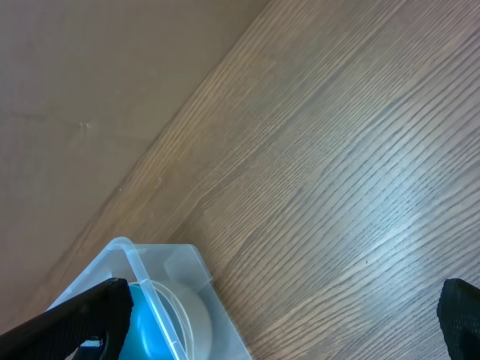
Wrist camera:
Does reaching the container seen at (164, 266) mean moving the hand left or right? Left.
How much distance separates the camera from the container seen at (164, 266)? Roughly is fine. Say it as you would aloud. Forty-nine centimetres.
